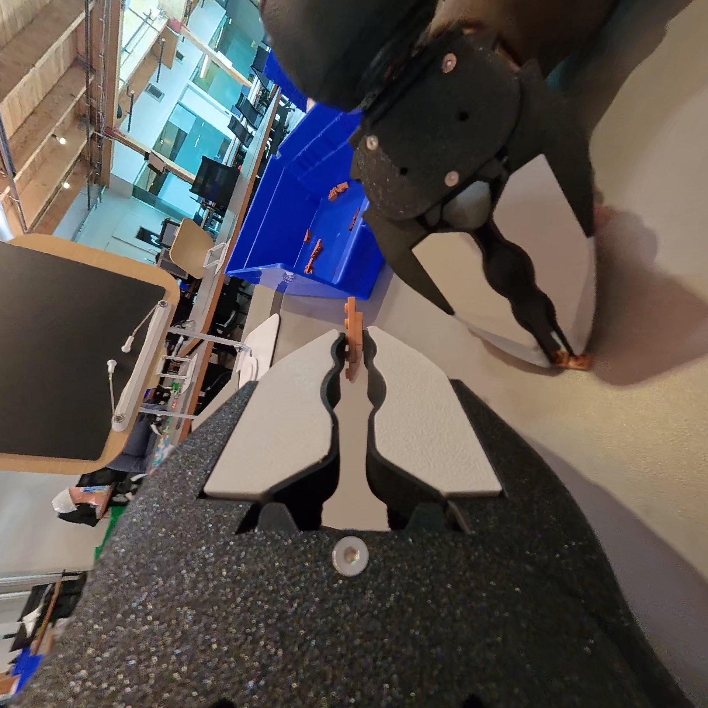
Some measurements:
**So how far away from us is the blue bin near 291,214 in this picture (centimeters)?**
51.4 centimeters

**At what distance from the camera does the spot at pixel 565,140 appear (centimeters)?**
11.8 centimeters

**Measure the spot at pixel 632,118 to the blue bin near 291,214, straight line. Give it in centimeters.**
44.9 centimeters

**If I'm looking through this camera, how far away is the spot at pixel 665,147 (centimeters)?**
15.2 centimeters

